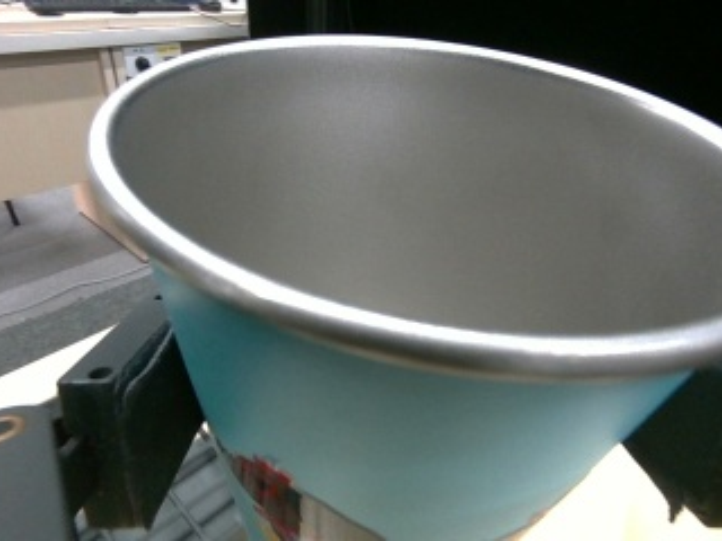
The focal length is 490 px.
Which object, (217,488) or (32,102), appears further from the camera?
(32,102)

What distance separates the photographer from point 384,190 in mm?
116

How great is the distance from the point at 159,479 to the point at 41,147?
1578 mm

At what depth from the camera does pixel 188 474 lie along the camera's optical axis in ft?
0.860

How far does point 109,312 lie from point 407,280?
158.1 cm

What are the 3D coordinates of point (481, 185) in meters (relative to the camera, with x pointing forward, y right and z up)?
(0.110, 0.027, 0.019)

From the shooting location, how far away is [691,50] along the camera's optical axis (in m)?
0.548

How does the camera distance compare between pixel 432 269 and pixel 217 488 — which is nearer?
pixel 432 269

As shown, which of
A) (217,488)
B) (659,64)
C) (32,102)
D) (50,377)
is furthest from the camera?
(32,102)

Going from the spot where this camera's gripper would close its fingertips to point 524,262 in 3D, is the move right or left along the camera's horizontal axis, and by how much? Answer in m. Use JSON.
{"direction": "right", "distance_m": 0.027}

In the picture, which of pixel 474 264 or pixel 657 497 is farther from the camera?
pixel 657 497

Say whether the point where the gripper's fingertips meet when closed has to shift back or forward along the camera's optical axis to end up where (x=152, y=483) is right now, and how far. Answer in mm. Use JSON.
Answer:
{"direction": "back", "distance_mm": 40}

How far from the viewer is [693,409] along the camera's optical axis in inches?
2.80

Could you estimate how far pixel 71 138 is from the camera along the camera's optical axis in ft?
4.573

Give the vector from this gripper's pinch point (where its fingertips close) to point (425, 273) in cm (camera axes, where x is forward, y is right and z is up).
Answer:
(1.2, 0.7, 0.7)

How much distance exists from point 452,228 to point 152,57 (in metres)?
1.573

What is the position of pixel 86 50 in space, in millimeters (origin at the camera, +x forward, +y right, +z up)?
(1330, -752, 604)

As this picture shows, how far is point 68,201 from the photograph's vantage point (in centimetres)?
211.0

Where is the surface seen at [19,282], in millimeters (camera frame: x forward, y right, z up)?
(1596, -1127, -41)

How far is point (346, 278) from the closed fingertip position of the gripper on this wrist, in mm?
18

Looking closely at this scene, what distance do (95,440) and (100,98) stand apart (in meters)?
1.605

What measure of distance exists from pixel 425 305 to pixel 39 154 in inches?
61.51

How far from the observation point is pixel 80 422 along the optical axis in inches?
2.58

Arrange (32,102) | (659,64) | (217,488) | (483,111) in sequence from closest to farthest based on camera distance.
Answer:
(483,111)
(217,488)
(659,64)
(32,102)

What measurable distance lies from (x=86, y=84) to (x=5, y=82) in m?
0.193

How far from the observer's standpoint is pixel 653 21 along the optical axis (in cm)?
57.0

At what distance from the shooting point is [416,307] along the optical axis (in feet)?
0.424
